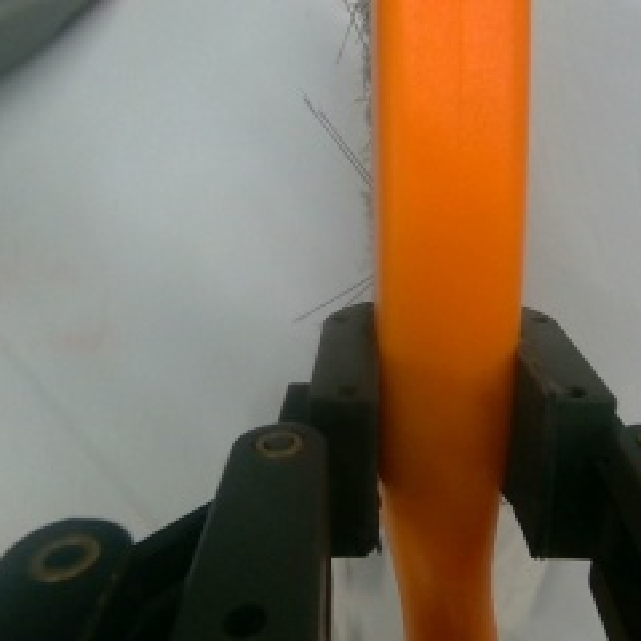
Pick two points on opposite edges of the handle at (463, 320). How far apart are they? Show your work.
True size ≈ 2.1 cm
Edge pixels: (377, 320), (519, 320)
Apparent size = 519 - 377 = 142 px
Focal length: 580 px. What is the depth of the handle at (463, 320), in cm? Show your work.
Distance = focal length × true size / apparent size = 580 × 2.1 / 142 = 8.6 cm
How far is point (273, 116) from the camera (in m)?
0.188
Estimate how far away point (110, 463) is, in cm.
17.2
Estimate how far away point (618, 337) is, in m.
0.152
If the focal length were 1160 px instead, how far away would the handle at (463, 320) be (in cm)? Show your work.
Distance = focal length × true size / apparent size = 1160 × 2.1 / 142 = 17.2 cm
